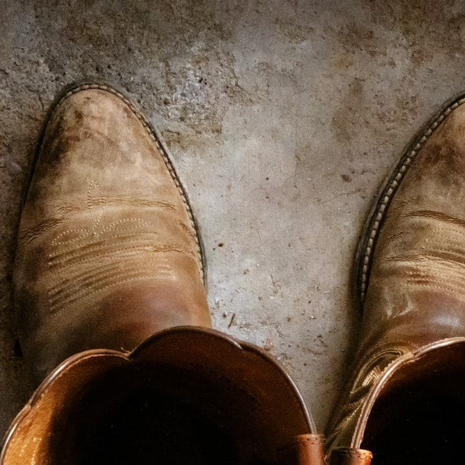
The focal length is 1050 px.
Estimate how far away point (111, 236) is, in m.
0.580
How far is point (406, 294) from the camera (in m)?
0.591
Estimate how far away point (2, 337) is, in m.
0.615
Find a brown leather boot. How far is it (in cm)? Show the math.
Location: (103, 233)
Opposite edges: (101, 346), (105, 87)
Apparent size = √((105 - 101)² + (346 - 87)²) = 259 px
True size ≈ 14.5 cm
Distance from the camera = focal length × true size / apparent size = 1050 × 14.5 / 259 = 58.8 cm
